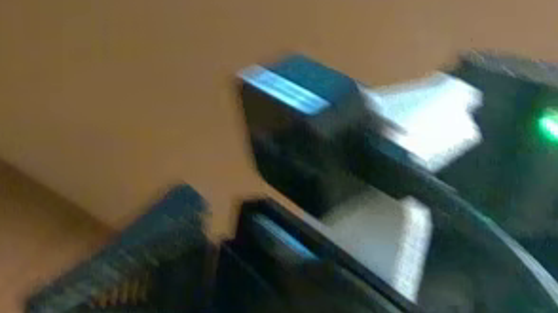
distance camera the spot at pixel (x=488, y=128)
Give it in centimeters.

24 centimeters.

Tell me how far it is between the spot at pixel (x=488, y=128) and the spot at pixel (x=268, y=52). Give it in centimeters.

Best guess: 61 centimeters.

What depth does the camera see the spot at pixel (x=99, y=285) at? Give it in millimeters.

I'd estimate 222 millimeters.

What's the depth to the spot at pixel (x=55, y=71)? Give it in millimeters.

Maybe 855 millimeters.

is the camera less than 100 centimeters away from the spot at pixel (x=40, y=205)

Yep

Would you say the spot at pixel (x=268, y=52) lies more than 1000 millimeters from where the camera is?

Nope

